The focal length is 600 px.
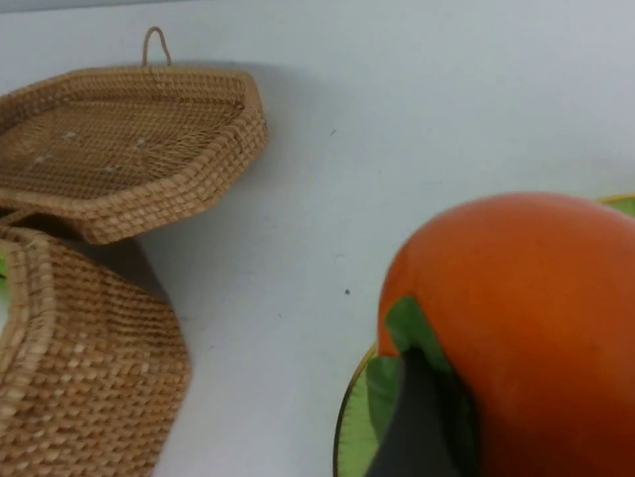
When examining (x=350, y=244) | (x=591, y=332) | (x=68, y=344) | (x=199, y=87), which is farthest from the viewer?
(x=199, y=87)

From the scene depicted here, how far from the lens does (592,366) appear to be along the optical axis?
8.9 cm

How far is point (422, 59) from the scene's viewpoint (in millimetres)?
447

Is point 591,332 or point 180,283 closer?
point 591,332

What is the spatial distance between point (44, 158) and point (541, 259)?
0.478 meters

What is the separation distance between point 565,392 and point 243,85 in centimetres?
41.5

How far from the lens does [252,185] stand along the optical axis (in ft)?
1.530

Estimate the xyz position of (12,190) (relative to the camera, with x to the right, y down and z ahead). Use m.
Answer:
(-0.207, -0.033, 0.419)

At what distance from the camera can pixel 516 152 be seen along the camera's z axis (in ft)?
1.231

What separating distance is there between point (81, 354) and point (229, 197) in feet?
0.615

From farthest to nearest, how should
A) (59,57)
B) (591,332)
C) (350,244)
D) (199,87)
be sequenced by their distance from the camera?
(59,57), (199,87), (350,244), (591,332)

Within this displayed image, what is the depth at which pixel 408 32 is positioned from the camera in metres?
0.466

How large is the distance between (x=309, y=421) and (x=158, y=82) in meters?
0.330

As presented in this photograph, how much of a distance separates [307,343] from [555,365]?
29.5cm

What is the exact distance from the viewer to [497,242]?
0.106 m

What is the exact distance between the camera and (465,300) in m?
0.104

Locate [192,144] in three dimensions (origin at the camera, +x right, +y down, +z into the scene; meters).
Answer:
(-0.093, -0.069, 0.450)

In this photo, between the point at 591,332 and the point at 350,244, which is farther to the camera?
the point at 350,244

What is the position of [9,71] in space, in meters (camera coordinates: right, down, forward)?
(-0.361, -0.195, 0.726)

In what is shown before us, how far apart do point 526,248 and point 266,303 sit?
0.316m

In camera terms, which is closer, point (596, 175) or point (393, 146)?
point (596, 175)

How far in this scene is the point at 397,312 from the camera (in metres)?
0.117

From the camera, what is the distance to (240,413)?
377 mm
